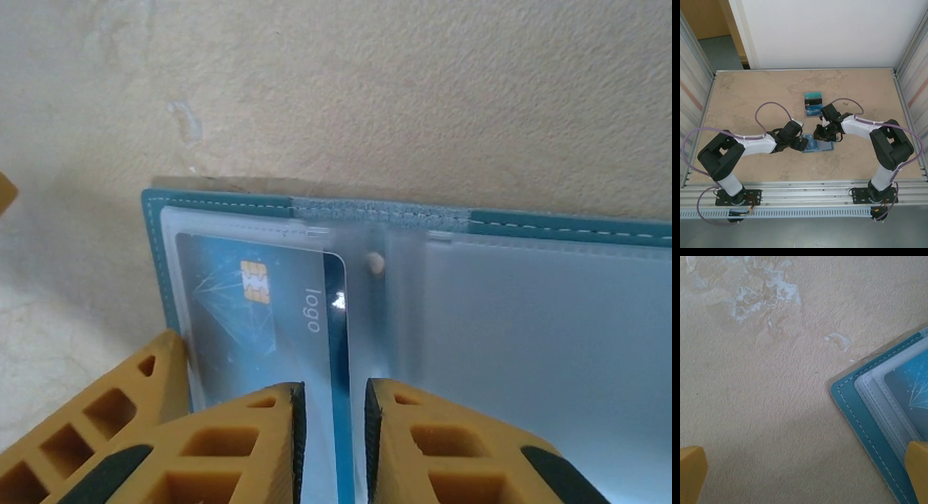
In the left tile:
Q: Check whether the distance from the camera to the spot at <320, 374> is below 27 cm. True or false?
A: True.
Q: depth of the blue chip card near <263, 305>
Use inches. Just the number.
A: 4.4
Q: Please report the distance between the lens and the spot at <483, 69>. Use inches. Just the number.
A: 3.1
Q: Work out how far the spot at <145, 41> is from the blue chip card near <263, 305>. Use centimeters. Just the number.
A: 8.2
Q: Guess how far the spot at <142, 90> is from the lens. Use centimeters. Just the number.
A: 12.3
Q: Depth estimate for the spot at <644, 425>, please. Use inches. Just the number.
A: 3.1
